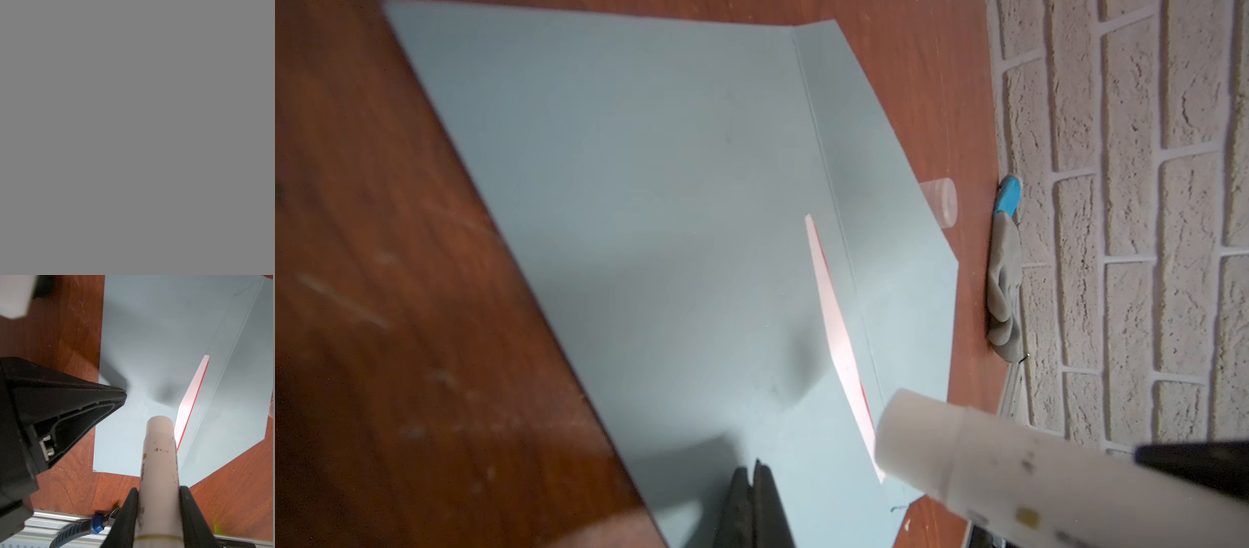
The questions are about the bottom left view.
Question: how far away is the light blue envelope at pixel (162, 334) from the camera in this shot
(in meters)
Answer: ~0.12m

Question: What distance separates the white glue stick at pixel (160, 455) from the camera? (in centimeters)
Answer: ~10cm

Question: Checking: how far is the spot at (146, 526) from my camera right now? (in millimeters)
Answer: ~65mm

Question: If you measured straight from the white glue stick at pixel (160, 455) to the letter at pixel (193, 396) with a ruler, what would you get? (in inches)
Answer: ~3in

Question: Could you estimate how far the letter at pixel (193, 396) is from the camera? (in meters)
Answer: ~0.15m

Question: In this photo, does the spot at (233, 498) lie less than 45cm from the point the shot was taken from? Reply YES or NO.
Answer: YES

